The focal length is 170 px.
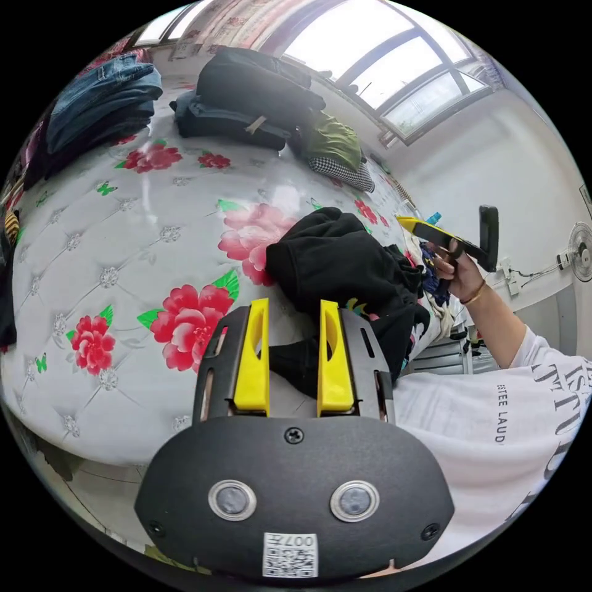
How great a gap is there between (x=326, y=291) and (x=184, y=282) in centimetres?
21.1

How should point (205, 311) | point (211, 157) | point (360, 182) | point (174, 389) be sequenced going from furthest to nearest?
point (360, 182) > point (211, 157) > point (205, 311) > point (174, 389)

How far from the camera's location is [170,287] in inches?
8.18

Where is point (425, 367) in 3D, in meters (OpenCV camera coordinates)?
(1.282, 0.668, 1.389)

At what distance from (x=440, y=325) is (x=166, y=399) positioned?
1136mm

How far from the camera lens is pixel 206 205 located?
0.900ft

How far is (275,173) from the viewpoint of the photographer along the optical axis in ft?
1.359

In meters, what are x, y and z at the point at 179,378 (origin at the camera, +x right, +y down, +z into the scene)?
(-0.151, 0.099, 0.179)

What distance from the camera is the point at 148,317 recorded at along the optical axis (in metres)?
0.181

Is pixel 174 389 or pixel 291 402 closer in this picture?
pixel 174 389

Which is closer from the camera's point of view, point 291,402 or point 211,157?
point 291,402

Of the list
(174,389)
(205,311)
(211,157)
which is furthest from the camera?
(211,157)

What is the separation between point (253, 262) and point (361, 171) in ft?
2.221

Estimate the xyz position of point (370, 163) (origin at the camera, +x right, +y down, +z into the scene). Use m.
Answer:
(0.722, -1.361, 1.300)

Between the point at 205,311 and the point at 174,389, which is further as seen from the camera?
the point at 205,311

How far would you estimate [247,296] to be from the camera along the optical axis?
26.5cm

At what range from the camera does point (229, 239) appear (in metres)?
0.278

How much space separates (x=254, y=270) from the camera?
0.936ft

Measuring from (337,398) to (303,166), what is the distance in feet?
2.249

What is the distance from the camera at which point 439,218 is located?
1176 millimetres

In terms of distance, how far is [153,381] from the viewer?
0.521 feet

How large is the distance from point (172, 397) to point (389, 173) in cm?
250.0

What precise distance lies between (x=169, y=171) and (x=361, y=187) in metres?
0.767
